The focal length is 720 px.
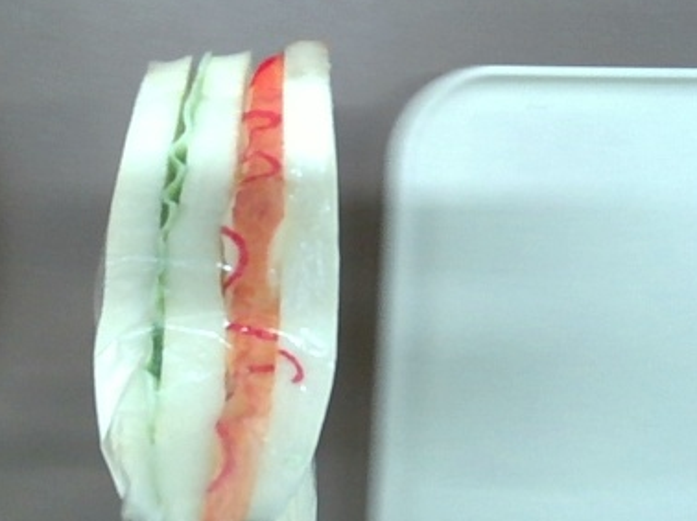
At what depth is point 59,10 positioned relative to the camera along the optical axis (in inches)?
9.95

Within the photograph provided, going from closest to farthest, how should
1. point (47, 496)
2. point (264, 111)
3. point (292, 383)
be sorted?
point (292, 383)
point (264, 111)
point (47, 496)

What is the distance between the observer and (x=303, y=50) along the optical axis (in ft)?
0.59

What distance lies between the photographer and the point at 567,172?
0.930 ft

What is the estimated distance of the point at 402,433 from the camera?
303mm

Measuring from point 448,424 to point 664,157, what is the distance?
0.13 m

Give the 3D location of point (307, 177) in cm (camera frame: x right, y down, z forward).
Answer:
(-0.9, -1.8, 15.8)

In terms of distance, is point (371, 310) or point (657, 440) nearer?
point (371, 310)

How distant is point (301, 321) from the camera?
0.465 ft

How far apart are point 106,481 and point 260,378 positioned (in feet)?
0.65

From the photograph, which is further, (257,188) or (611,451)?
(611,451)

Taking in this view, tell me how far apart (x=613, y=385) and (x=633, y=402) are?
12 millimetres

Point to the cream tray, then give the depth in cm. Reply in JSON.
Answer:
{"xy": [627, 382], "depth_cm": 30.6}

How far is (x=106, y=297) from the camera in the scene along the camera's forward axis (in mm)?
142

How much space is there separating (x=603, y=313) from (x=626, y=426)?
0.05 meters

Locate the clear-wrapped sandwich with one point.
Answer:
(220, 324)

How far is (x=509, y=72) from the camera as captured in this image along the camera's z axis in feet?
0.89

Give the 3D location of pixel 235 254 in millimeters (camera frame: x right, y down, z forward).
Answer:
(-24, -1, 147)

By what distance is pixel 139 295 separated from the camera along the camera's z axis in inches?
5.60
